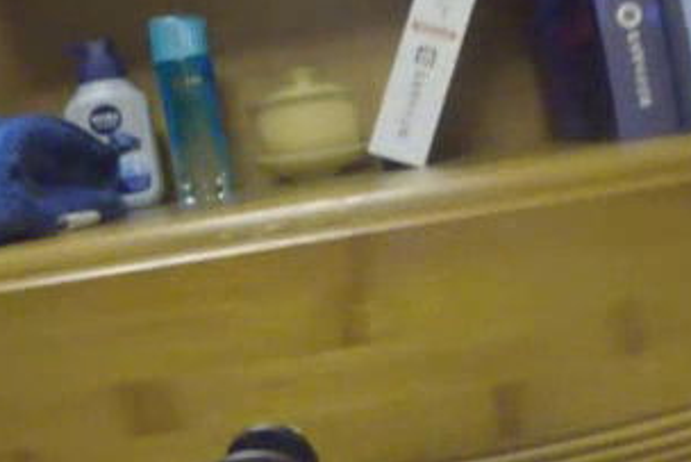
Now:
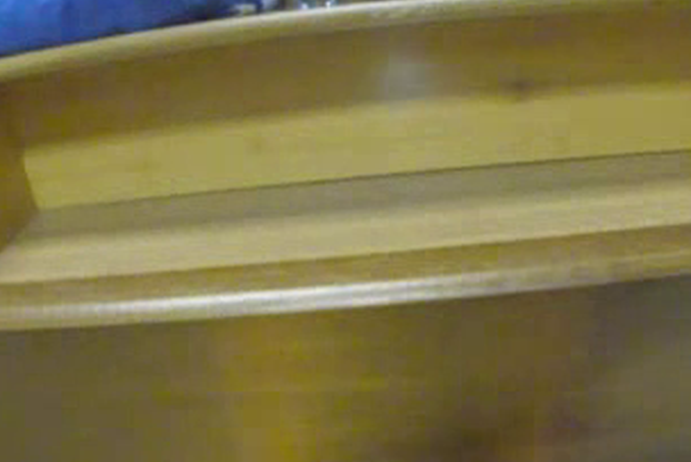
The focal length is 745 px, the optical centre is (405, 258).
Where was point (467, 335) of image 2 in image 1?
moved
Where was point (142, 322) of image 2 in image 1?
moved
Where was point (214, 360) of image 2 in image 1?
moved
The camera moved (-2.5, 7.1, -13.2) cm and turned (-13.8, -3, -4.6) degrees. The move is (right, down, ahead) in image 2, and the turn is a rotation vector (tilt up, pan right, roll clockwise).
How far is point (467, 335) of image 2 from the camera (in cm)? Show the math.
Match in image 1: it moved, so can't triangulate
Depth by eye: about 11.6 cm
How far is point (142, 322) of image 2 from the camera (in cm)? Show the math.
Match in image 1: it moved, so can't triangulate
Depth by eye: about 11.4 cm
